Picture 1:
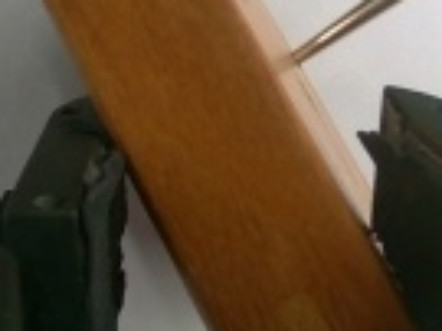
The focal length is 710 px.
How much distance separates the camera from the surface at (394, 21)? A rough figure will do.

The surface at (394, 21) has a depth from the camera of 323 mm.

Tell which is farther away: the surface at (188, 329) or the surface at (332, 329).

Checking the surface at (188, 329) against the surface at (332, 329), the farther from the camera turns out to be the surface at (188, 329).

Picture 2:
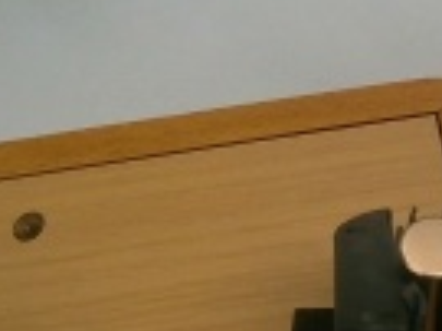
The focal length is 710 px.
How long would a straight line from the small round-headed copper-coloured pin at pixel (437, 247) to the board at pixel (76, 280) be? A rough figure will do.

The real-world distance between the small round-headed copper-coloured pin at pixel (437, 247) and the board at pixel (76, 280) is approximately 65 mm.

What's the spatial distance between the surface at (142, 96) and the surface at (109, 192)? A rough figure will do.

Straight-line distance, the surface at (142, 96) to the surface at (109, 192): 60 mm.

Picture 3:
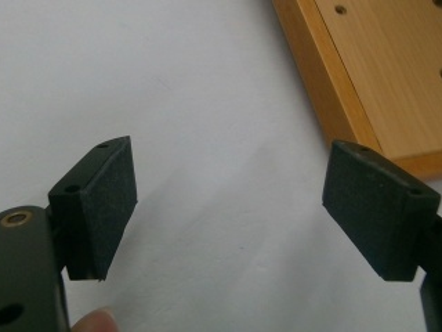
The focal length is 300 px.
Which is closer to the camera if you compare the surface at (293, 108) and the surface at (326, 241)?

In the depth comparison of the surface at (293, 108) and the surface at (326, 241), the closer one is the surface at (326, 241).

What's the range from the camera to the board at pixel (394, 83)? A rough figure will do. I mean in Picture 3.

In camera coordinates, the board at pixel (394, 83) has a depth of 141 mm.

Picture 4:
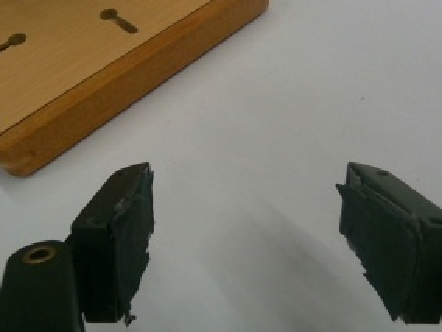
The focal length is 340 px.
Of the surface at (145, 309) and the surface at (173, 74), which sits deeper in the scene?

Given the surface at (145, 309) and the surface at (173, 74), the farther one from the lens is the surface at (173, 74).

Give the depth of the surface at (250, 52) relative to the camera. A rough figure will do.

The surface at (250, 52) appears at a camera distance of 187 mm.

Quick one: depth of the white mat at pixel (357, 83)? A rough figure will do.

Seen from the camera, the white mat at pixel (357, 83) lies at a depth of 171 mm.

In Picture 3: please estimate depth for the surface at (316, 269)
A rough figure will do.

From where the picture was taken, the surface at (316, 269) is about 118 mm away.

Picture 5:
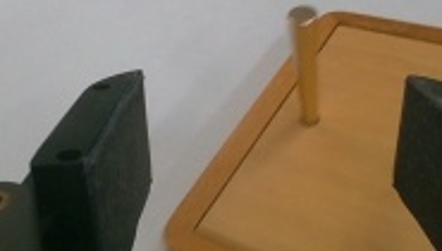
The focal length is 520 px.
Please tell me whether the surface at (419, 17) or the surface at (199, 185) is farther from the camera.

Out of the surface at (419, 17) and the surface at (199, 185), the one further from the camera is the surface at (419, 17).

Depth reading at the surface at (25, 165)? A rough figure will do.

The scene depth at the surface at (25, 165) is 161 mm.

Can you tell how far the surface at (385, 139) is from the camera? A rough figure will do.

In this image, the depth of the surface at (385, 139) is roughly 173 mm.

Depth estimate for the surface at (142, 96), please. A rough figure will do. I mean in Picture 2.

Looking through the camera, the surface at (142, 96) is about 194 mm away.

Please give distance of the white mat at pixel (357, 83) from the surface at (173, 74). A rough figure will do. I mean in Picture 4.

Measured in 3D, the distance from the white mat at pixel (357, 83) to the surface at (173, 74) is 94 mm.

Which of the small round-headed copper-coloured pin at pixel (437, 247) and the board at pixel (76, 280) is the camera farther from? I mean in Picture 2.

Between the small round-headed copper-coloured pin at pixel (437, 247) and the board at pixel (76, 280), the object deeper in the scene is the board.

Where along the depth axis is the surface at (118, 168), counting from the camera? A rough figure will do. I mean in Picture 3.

The picture puts the surface at (118, 168) at a depth of 87 mm.

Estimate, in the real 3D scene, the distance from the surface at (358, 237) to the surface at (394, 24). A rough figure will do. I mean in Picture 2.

The Euclidean distance from the surface at (358, 237) to the surface at (394, 24) measures 120 mm.

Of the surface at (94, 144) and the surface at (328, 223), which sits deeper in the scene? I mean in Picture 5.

Between the surface at (328, 223) and the surface at (94, 144), the one that lies farther from the camera is the surface at (328, 223).

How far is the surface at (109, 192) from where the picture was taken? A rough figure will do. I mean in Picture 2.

From the look of it, the surface at (109, 192) is 138 mm from the camera.

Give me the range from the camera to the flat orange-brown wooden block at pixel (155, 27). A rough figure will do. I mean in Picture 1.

The distance from the camera to the flat orange-brown wooden block at pixel (155, 27) is 89 mm.

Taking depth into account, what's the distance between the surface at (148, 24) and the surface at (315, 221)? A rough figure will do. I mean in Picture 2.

Straight-line distance, the surface at (148, 24) to the surface at (315, 221): 103 mm.

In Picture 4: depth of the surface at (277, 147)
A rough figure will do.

The surface at (277, 147) has a depth from the camera of 153 mm.

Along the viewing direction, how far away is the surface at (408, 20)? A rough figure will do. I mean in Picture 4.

The surface at (408, 20) has a depth from the camera of 196 mm.

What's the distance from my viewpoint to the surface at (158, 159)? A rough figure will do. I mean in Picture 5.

Along the camera's viewing axis, the surface at (158, 159) is 173 mm out.

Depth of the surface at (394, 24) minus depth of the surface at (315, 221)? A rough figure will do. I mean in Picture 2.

How much farther the surface at (394, 24) is than the surface at (315, 221) from the camera: 73 mm.

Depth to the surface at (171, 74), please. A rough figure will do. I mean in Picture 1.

The surface at (171, 74) sits 89 mm from the camera.

